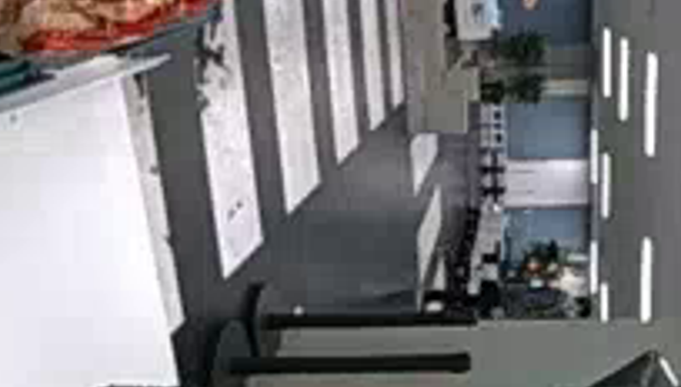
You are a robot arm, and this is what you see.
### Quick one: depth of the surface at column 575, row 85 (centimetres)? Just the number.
1313.0

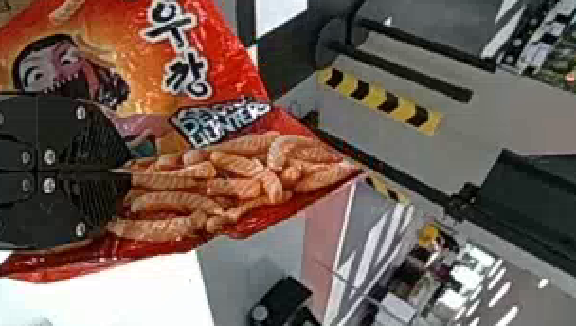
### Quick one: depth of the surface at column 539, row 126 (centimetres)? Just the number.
232.5

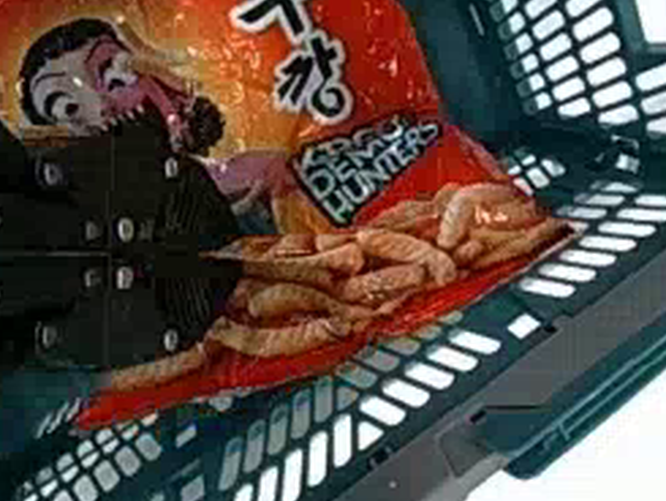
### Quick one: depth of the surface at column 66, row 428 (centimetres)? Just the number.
27.5

